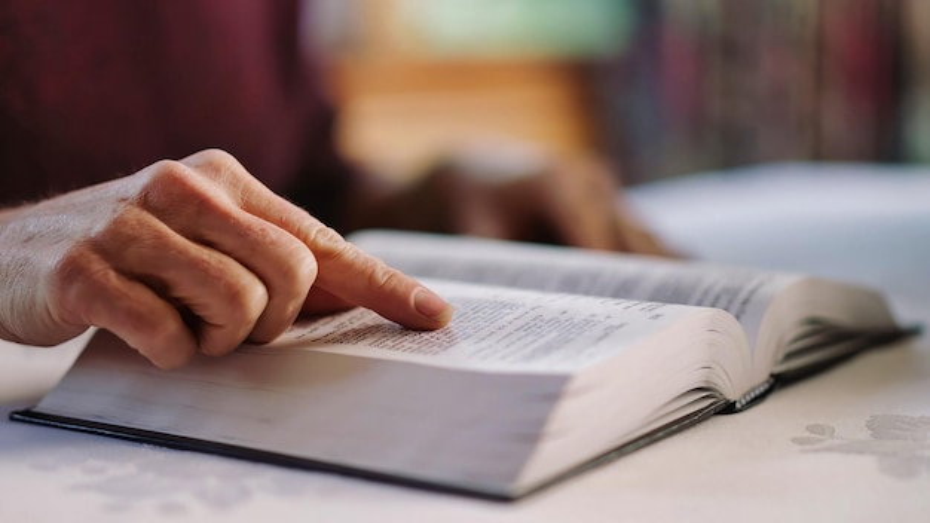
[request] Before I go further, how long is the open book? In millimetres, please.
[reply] 270mm
